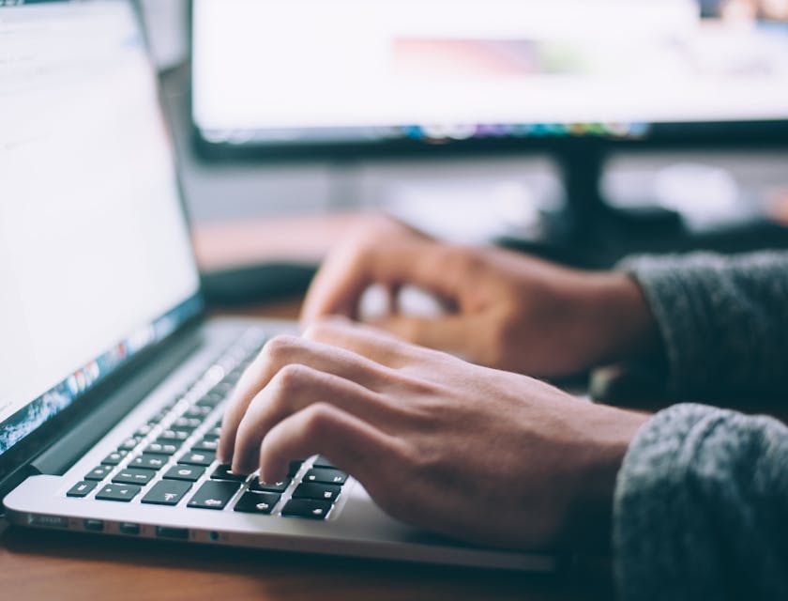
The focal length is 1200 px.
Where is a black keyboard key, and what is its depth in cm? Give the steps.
Position in the image: (214, 495)
Edges: (189, 503), (239, 485)
Apparent size = √((239 - 189)² + (503 - 485)²) = 53 px
Physical size ≈ 2.2 cm
Distance from the camera = focal length · physical size / apparent size = 1200 · 2.2 / 53 = 49.8 cm
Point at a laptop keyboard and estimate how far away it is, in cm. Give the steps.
Position in the image: (192, 458)
Edges: (111, 453), (344, 475)
Apparent size = √((344 - 111)² + (475 - 453)²) = 234 px
Physical size ≈ 9.8 cm
Distance from the camera = focal length · physical size / apparent size = 1200 · 9.8 / 234 = 50.3 cm
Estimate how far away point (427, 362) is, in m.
0.522
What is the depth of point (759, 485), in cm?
44.9
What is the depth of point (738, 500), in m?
0.441
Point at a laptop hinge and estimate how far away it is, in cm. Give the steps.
Position in the image: (115, 407)
Edges: (38, 472), (200, 331)
Apparent size = √((200 - 38)² + (472 - 331)²) = 215 px
Physical size ≈ 10.1 cm
Distance from the camera = focal length · physical size / apparent size = 1200 · 10.1 / 215 = 56.4 cm
